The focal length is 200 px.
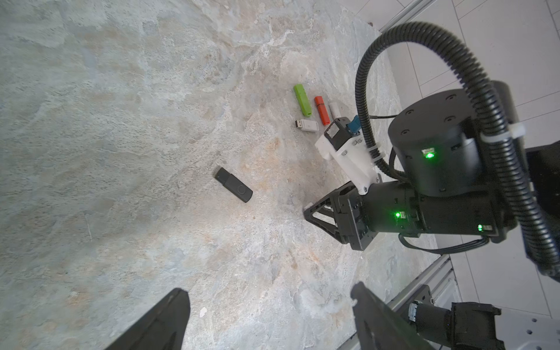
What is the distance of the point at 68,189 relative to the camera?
16.9cm

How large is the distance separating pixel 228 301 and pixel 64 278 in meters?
0.15

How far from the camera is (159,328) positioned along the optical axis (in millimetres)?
70

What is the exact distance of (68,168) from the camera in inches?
6.75

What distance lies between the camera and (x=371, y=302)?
0.251 ft

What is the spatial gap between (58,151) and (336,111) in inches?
16.38

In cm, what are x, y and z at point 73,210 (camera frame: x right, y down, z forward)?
(-17.1, 2.1, 16.8)

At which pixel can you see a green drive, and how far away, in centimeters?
(302, 100), 35.4 centimeters

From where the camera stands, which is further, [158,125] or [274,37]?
[274,37]

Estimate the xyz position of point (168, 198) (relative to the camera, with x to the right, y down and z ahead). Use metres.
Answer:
(-0.111, 0.015, 0.211)

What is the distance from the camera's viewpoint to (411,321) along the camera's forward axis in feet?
1.36

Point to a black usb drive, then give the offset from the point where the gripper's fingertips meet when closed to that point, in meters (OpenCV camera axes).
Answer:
(233, 184), offset (-0.049, -0.049, 0.157)

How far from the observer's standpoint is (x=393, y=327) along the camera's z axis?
64 millimetres

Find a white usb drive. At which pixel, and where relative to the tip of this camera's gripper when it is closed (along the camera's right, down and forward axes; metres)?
(307, 124), offset (0.063, -0.148, 0.254)

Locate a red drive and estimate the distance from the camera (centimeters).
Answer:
[321, 110], 38.2 centimeters

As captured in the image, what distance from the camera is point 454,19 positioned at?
0.57m

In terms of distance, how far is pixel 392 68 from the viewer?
691 mm

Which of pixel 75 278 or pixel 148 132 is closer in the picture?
pixel 75 278

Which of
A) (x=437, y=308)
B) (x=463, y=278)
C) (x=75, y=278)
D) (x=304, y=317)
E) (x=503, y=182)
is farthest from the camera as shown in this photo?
(x=463, y=278)

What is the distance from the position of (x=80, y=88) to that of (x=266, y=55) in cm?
25.4

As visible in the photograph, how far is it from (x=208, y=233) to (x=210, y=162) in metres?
0.08
